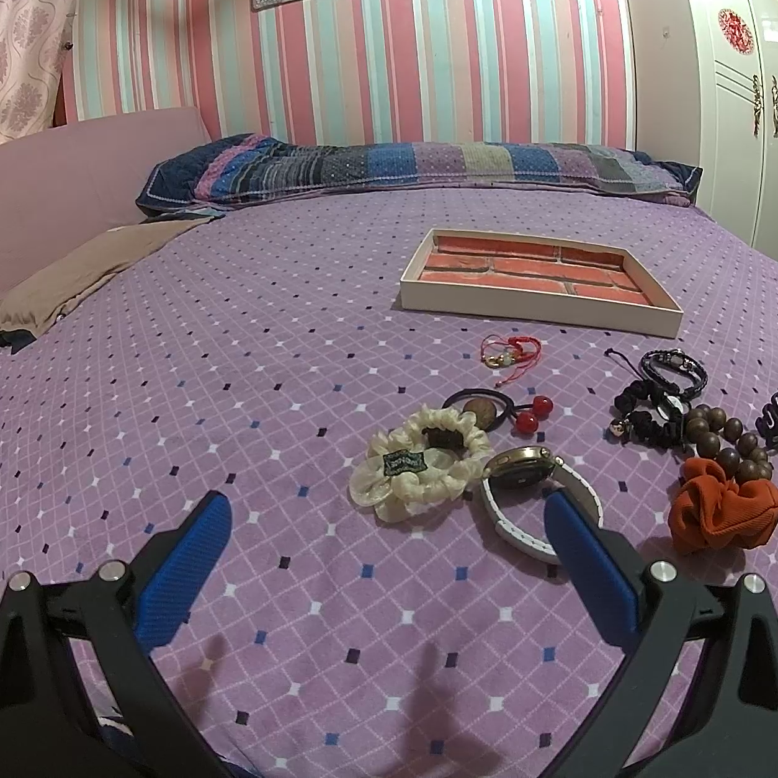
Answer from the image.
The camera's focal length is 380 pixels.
So how far away from us is the white-strapped watch in this picture?
[a] 4.9 centimetres
[b] 20.6 centimetres
[c] 7.9 centimetres
[d] 12.7 centimetres

[b]

I'd like the real length of the cream scrunchie, please.
[a] 36.4 centimetres
[b] 18.0 centimetres
[c] 8.9 centimetres

[c]

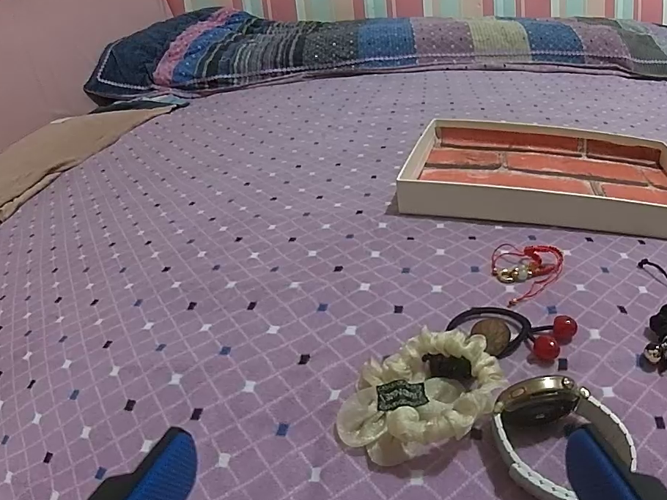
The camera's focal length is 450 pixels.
So how far away from us is the cream scrunchie in this picture?
[a] 6.8 centimetres
[b] 3.9 centimetres
[c] 12.0 centimetres
[d] 21.1 centimetres

[d]

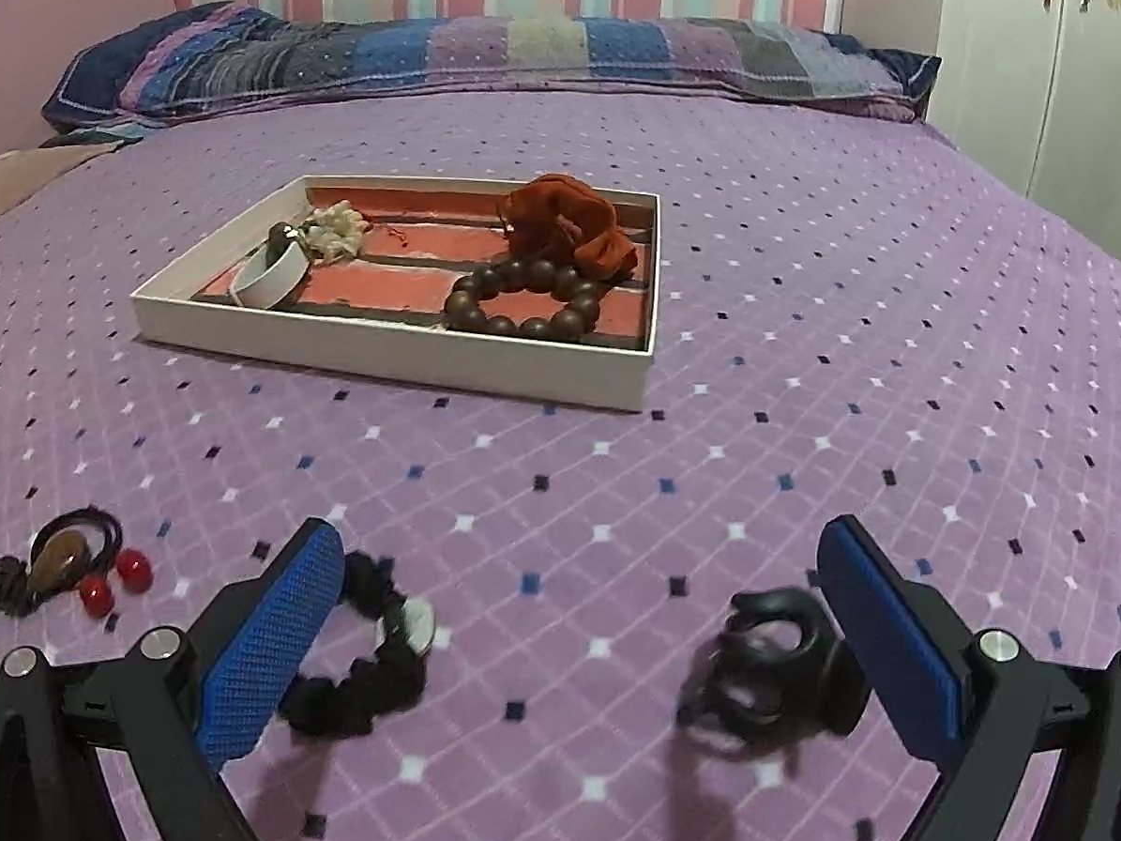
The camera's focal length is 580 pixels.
So how far away from us is the orange scrunchie at (556, 219) in this picture?
[a] 36.8 centimetres
[b] 64.0 centimetres

[a]

